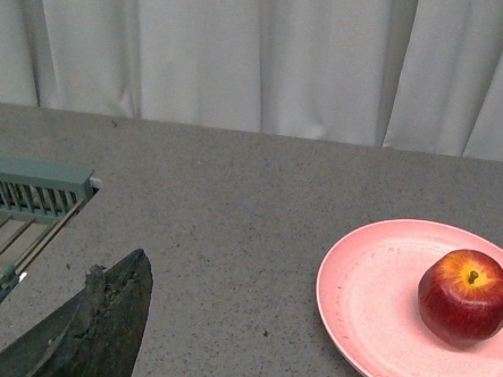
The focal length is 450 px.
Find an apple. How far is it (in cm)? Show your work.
Position in the image: (464, 295)
Opposite edges: (429, 330), (501, 266)
Size in pixels = √((501 - 429)² + (330 - 266)²) = 96 px
Real size ≈ 8.4 cm
Depth = focal length × real size / size in pixels = 450 × 8.4 / 96 = 39.4 cm
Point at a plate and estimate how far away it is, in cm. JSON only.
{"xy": [374, 312], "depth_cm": 43.9}
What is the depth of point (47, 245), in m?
0.533
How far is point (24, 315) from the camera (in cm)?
42.5
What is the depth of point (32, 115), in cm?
76.5
